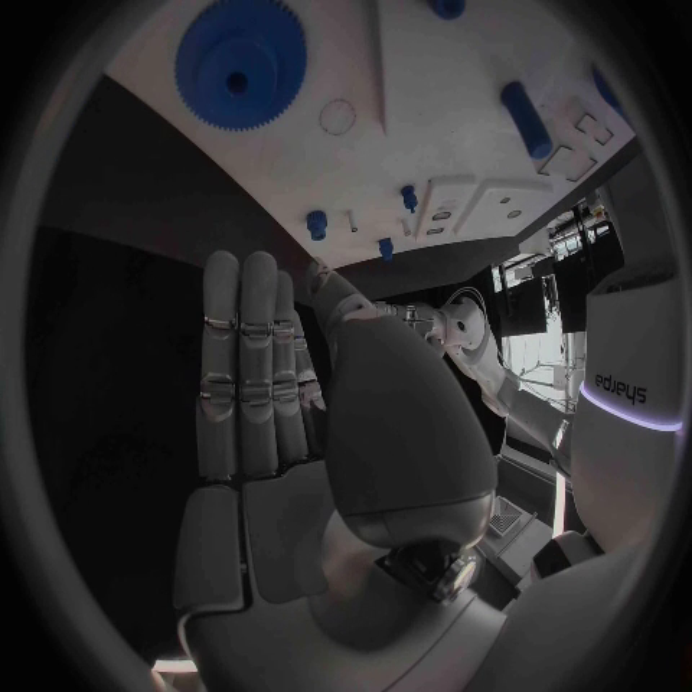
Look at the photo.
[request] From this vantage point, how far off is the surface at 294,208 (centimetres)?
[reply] The distance between the lens and the surface at 294,208 is 16.7 cm.
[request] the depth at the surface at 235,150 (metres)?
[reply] The depth of the surface at 235,150 is 0.092 m.
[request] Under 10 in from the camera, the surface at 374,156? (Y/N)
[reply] Y
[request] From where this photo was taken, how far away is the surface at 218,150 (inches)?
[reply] From the lens, the surface at 218,150 is about 3.4 in away.
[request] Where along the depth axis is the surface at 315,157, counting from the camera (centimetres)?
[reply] The distance between the lens and the surface at 315,157 is 11.7 cm.
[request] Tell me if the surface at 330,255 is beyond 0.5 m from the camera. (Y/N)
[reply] N
